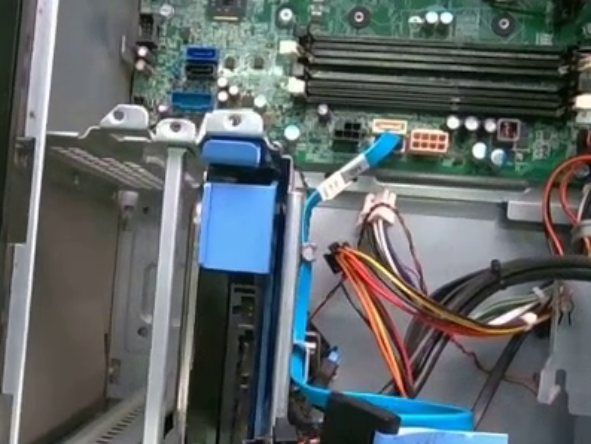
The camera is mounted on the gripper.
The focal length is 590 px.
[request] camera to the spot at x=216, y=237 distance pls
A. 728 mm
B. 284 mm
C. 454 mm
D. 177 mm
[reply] D. 177 mm
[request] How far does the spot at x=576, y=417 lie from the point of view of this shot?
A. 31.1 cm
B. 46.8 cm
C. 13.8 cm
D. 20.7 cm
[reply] A. 31.1 cm
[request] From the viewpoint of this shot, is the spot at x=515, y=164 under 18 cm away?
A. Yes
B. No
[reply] B. No
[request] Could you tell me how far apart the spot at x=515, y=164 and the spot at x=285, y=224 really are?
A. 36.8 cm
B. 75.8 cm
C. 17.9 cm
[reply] C. 17.9 cm
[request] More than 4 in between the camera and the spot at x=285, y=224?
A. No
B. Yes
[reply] B. Yes
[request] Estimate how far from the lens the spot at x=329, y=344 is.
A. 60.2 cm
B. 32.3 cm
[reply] B. 32.3 cm
